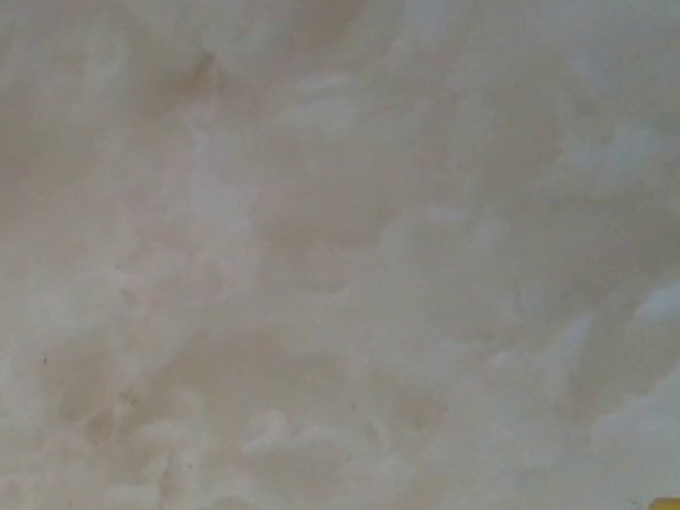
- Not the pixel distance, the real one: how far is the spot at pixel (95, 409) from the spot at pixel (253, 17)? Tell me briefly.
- Roughly 4.2 in.
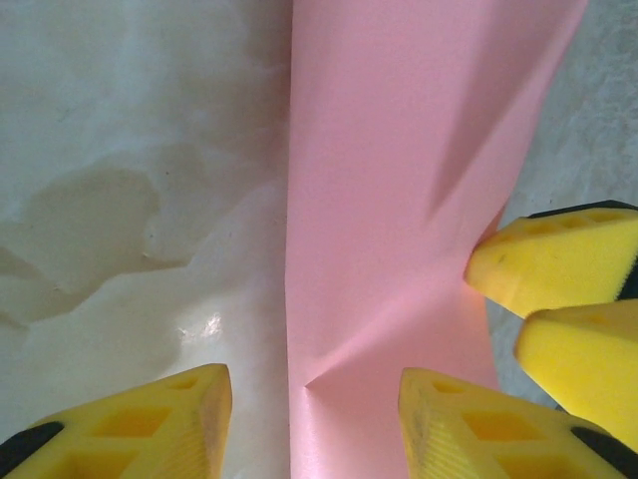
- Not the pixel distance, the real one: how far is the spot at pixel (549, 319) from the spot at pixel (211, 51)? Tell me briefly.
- Roughly 4.0 in.
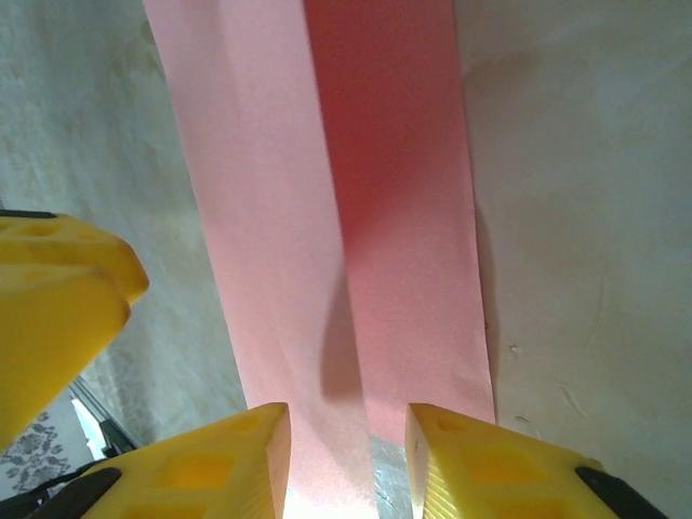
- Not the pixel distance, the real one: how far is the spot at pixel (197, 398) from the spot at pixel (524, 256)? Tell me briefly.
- Roughly 8.4 in.
